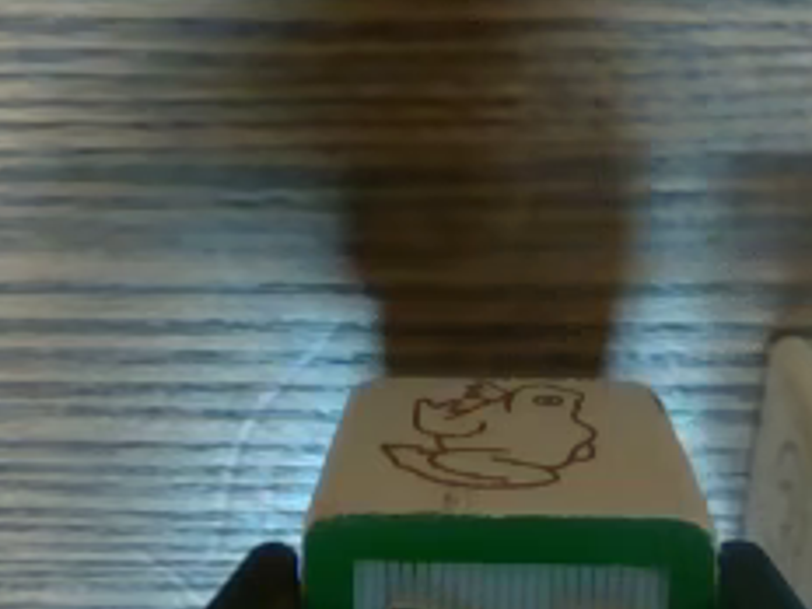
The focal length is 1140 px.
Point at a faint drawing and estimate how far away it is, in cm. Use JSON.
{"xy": [509, 435], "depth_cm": 9.8}
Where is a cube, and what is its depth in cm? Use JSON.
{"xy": [509, 544], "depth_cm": 8.3}
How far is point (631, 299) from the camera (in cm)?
11.9
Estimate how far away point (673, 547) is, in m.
0.083
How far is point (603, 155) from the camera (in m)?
0.114
